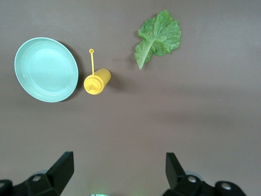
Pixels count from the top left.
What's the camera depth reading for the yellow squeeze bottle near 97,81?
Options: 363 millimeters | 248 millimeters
363 millimeters
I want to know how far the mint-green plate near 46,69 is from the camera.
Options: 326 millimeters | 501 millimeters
501 millimeters
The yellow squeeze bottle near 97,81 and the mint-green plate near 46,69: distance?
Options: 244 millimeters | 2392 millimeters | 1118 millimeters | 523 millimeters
244 millimeters
